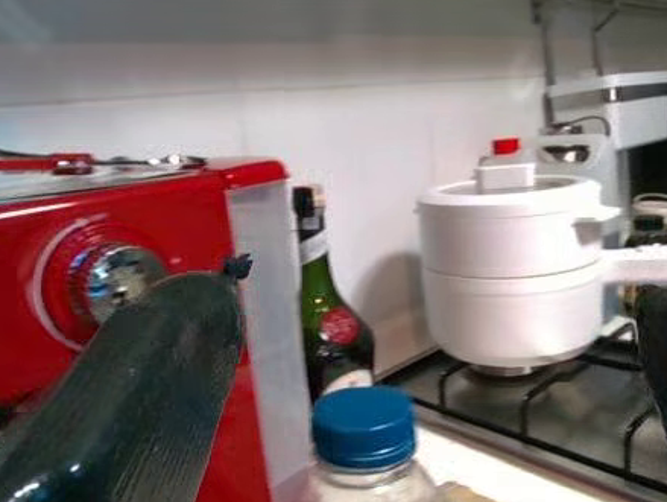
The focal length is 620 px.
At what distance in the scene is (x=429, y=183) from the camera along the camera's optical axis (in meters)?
0.803

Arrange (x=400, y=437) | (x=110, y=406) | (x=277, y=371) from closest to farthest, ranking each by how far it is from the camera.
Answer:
(x=110, y=406)
(x=400, y=437)
(x=277, y=371)

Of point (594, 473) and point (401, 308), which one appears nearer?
point (594, 473)

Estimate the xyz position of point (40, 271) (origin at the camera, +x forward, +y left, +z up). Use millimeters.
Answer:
(300, 137, -10)

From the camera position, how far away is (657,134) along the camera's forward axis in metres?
0.962

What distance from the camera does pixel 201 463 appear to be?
8.3 centimetres

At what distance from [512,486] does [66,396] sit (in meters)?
0.484

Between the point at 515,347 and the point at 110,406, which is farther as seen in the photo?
the point at 515,347

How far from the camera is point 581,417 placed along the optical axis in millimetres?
545

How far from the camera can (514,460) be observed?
0.516 meters

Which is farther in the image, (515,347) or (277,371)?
(515,347)

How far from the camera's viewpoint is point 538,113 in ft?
3.110

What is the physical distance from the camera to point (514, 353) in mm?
580

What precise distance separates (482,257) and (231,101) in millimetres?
286

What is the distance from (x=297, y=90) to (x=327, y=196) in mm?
120

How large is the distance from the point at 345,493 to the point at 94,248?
0.646ft

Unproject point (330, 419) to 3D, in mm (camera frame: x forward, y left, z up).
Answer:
(175, 1, -47)

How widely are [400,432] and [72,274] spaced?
0.657ft

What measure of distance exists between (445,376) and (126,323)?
577mm

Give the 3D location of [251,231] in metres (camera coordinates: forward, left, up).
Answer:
(0.381, 0.050, 0.011)

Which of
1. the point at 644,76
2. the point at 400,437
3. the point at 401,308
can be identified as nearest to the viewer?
the point at 400,437

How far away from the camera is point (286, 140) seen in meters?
0.653

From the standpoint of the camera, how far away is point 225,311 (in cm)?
9.0
